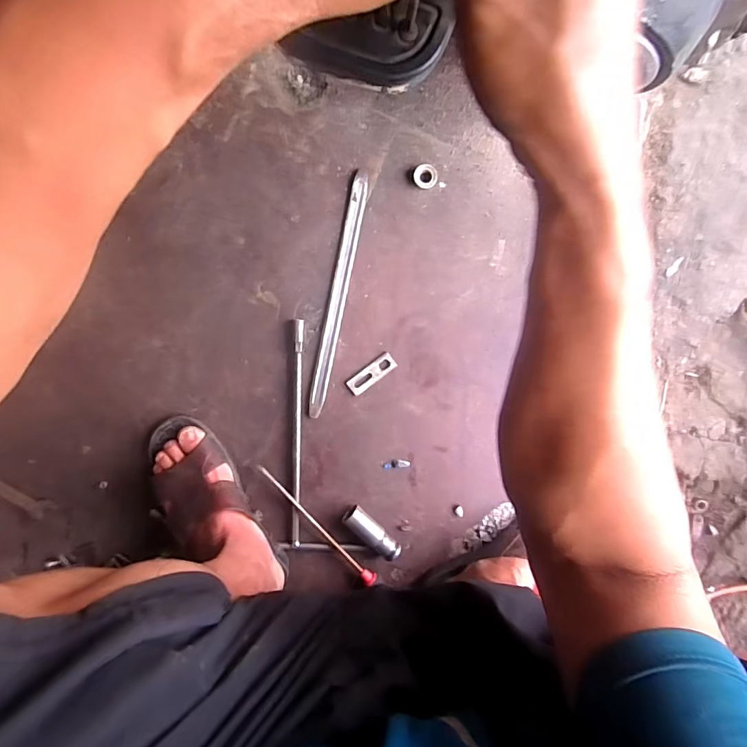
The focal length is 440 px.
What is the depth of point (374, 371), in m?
0.532
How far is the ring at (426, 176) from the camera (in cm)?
50.5
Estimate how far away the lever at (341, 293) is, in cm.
52.1
